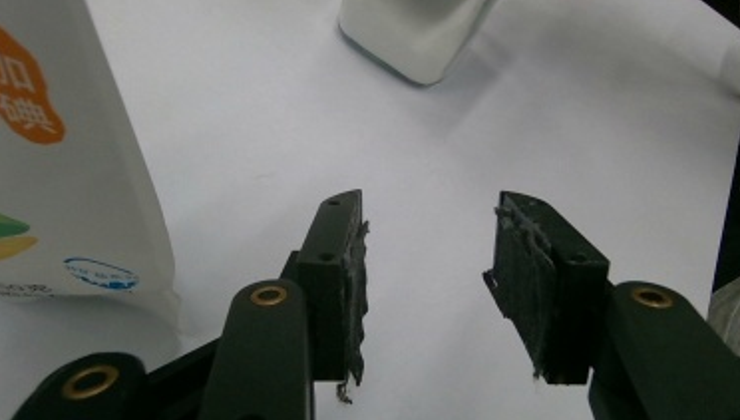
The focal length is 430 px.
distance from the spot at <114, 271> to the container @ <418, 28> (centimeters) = 18.0
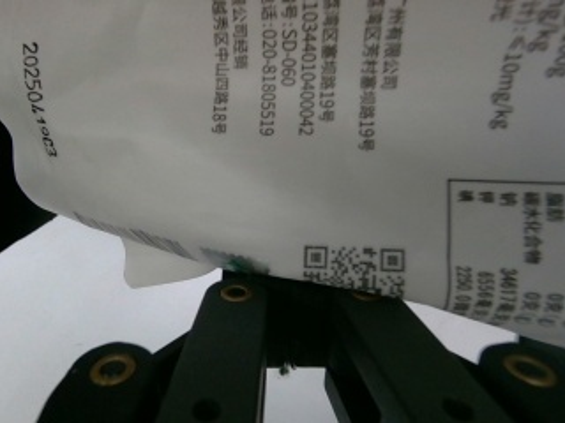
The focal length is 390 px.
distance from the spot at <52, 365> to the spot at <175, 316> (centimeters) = 8.2
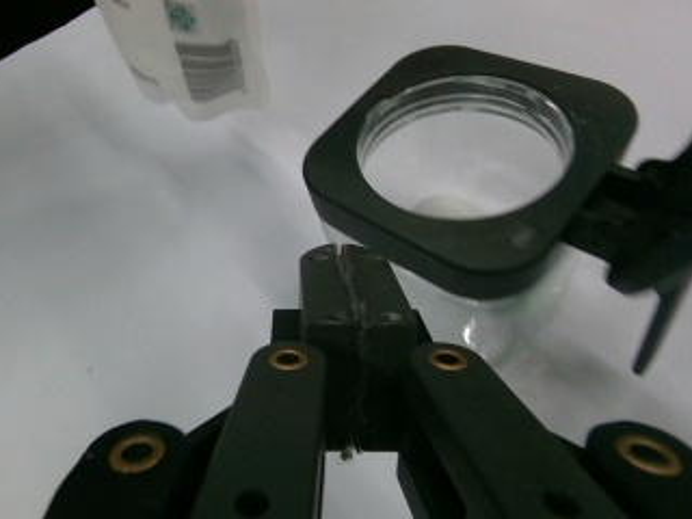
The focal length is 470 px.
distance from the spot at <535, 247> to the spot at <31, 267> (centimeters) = 25.8
